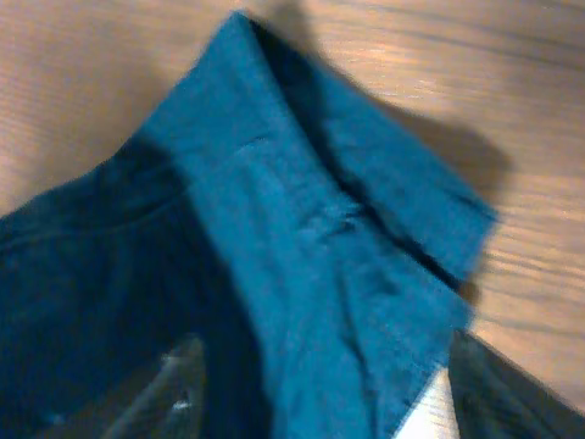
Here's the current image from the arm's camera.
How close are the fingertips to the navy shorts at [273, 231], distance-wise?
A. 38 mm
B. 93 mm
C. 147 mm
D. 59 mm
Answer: C. 147 mm
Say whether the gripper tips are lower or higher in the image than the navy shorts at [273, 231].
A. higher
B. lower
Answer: B. lower
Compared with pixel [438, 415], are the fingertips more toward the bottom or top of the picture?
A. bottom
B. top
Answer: B. top
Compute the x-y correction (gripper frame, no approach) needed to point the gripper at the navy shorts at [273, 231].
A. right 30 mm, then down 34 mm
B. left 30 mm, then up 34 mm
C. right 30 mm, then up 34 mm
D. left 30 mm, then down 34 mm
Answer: D. left 30 mm, then down 34 mm
